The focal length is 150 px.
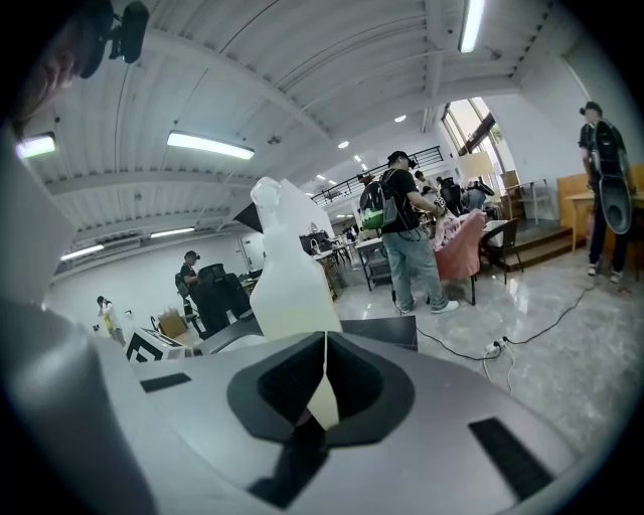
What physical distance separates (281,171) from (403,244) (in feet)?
9.857

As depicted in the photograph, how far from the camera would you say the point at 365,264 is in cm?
261.6

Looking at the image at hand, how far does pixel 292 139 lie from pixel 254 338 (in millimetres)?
3098

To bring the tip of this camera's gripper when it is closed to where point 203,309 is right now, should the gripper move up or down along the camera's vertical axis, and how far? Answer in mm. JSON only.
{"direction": "down", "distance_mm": 455}

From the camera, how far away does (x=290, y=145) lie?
8.175 ft

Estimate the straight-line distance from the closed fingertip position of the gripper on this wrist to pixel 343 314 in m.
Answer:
2.045

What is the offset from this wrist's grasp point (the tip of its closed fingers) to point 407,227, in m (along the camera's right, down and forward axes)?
(0.722, -0.323, 1.125)

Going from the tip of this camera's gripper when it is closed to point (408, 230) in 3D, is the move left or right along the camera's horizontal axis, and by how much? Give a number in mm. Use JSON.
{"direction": "right", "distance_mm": 738}

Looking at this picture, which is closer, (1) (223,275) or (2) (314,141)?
(1) (223,275)

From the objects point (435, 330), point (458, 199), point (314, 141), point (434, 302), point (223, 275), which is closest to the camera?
point (435, 330)

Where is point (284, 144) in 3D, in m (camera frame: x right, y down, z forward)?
(-0.776, -2.140, 2.403)

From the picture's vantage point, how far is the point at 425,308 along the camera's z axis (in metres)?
1.490

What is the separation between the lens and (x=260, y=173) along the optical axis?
3129 millimetres

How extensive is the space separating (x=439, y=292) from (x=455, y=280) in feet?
2.773

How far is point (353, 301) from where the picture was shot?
7.504 ft

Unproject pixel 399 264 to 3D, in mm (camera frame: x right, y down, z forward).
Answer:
(759, 57, 1464)

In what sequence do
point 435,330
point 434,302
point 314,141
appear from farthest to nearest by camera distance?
point 314,141
point 434,302
point 435,330

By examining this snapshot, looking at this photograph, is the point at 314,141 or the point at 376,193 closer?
the point at 376,193

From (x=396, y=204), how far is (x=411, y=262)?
55.4cm

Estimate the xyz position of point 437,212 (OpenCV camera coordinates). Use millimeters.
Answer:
(1025, -421, 1185)

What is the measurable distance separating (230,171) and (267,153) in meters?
0.862

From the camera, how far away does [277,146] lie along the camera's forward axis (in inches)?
94.62

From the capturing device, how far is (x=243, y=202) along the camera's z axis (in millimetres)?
3849

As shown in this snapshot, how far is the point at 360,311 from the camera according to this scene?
6.334 feet

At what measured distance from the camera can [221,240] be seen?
471.8cm

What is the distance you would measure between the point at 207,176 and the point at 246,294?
2457mm

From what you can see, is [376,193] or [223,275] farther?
[223,275]
